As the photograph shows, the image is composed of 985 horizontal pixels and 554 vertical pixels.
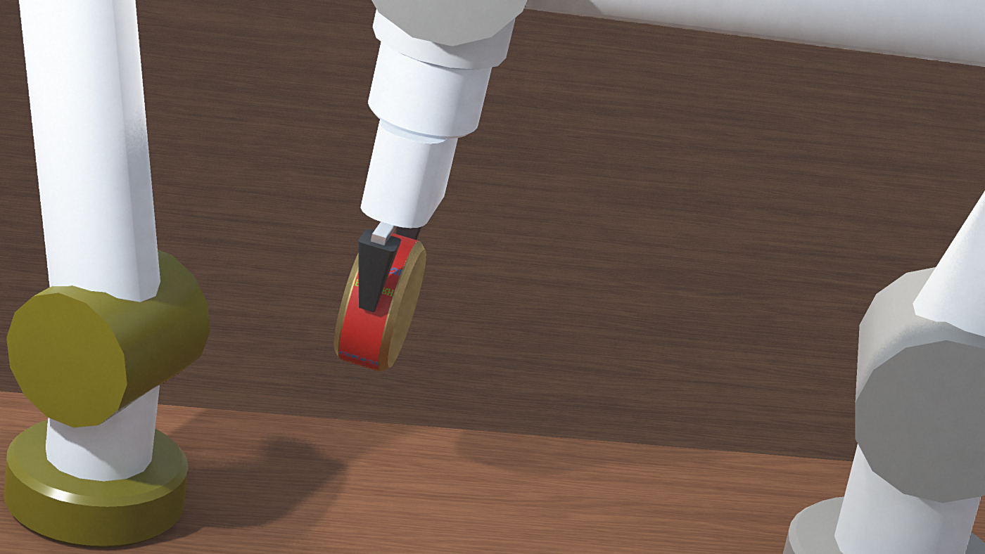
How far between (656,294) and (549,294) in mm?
204

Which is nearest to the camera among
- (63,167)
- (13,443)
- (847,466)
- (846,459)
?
(63,167)

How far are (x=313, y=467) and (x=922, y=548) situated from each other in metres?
0.39

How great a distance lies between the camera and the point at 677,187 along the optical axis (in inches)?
174.83

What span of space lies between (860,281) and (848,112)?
3.152 ft

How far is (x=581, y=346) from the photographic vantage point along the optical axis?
371.2 centimetres

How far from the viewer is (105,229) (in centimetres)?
127.7

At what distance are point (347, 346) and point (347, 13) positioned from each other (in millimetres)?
3801

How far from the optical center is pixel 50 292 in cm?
128.4

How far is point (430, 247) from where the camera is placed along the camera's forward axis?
3985 millimetres

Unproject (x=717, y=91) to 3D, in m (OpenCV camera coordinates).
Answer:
(0.504, -0.416, 5.021)

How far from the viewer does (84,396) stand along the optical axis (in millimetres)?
1295

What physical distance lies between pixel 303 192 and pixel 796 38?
2898 millimetres

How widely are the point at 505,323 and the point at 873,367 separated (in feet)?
8.03

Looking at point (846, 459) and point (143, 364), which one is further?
point (846, 459)

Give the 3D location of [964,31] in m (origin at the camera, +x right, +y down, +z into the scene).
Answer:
(0.260, -0.135, 1.237)

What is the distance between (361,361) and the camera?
1386mm

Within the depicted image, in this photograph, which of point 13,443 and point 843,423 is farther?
point 843,423

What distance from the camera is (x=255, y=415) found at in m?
1.51

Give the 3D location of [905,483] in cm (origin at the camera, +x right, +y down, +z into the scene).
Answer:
(24.4, 12.2, 132.6)

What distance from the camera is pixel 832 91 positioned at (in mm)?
5145

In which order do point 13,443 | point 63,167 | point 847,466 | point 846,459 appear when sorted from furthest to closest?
point 846,459 → point 847,466 → point 13,443 → point 63,167
